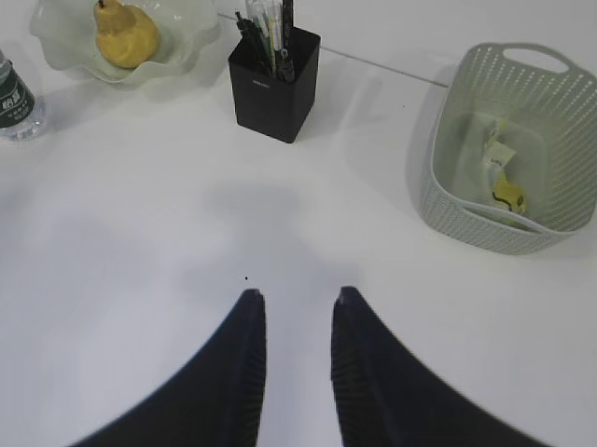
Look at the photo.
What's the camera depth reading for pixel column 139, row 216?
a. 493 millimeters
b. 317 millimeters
a

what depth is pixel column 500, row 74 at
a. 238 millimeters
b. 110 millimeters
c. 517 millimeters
c

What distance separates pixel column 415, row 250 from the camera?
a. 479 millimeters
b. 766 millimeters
a

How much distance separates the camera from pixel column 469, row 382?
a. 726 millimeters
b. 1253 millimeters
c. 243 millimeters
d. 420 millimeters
d

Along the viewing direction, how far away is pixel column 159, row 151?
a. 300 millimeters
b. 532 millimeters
b

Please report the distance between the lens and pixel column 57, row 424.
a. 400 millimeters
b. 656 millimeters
a

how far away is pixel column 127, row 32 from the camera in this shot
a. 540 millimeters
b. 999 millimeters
a

